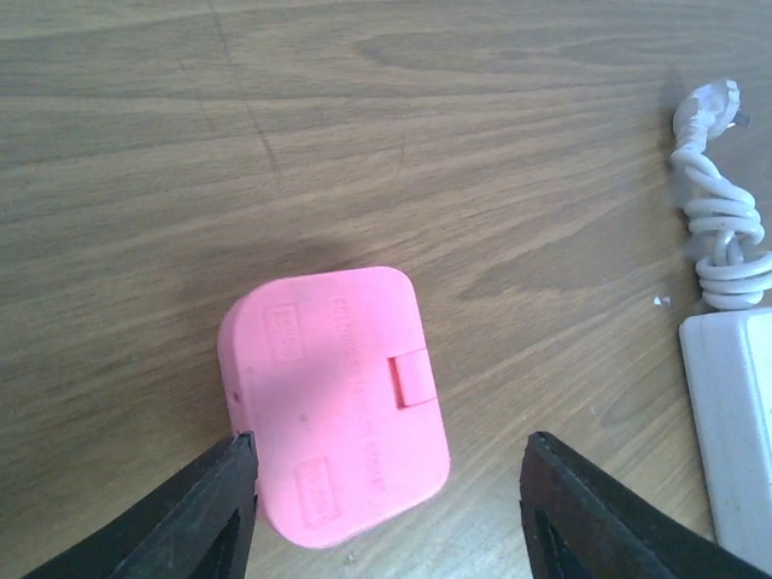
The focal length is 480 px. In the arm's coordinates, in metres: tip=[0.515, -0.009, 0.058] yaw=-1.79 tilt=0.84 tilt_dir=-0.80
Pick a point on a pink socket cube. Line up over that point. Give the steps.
Pink socket cube: pixel (328, 379)
Where the gripper would land: (337, 454)
Offset right in the image ≈ -0.003 m
Offset up in the image ≈ 0.019 m
Image right, in the arm's axes = (cos(yaw), sin(yaw)) = (cos(-1.79), sin(-1.79)) = (-0.217, -0.976)
Image up, in the arm's axes = (-sin(yaw), cos(yaw)) = (0.976, -0.217)
Move = offset right × image right + offset up × image up = -0.003 × (-0.217, -0.976) + 0.019 × (0.976, -0.217) = (0.019, -0.001) m
New position = tip + move = (0.515, -0.009) + (0.019, -0.001) = (0.534, -0.010) m
Distance to move = √(0.019² + (-0.001)²) = 0.019 m
Already lined up (within 0.02 m)? 0.019 < 0.02, so yes
